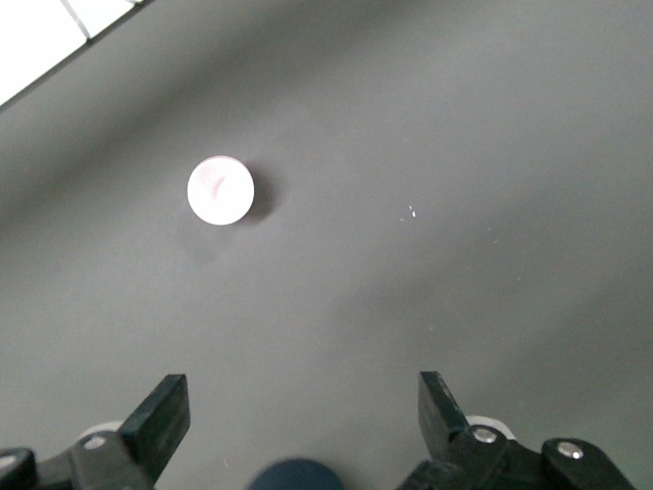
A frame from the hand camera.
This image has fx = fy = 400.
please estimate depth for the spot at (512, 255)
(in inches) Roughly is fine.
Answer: 22 in
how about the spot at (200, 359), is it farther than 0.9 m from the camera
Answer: No
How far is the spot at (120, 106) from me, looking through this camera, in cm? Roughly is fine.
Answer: 52 cm
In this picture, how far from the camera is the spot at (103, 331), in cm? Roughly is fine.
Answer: 54 cm
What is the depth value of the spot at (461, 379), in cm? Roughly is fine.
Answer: 58 cm
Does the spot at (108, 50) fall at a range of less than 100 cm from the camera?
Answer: Yes
